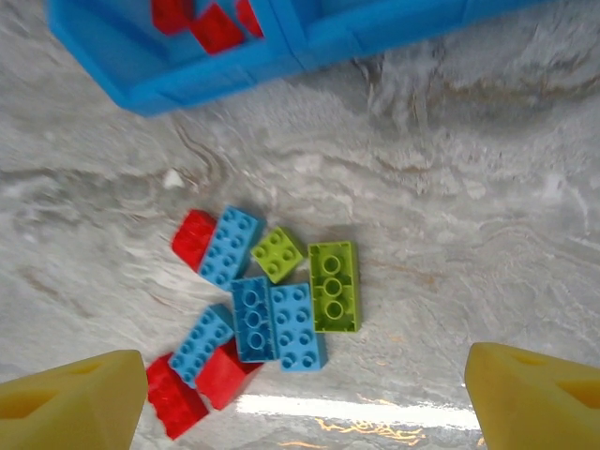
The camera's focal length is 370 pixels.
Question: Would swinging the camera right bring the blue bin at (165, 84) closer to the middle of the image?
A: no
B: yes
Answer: A

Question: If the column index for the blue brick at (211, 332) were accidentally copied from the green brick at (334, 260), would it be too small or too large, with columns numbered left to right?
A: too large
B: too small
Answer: A

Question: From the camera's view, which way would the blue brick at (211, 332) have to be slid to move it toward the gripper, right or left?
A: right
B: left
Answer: A

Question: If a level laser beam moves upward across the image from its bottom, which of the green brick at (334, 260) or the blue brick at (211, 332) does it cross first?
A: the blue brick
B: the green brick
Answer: A

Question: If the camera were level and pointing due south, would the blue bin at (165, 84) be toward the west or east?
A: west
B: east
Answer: B

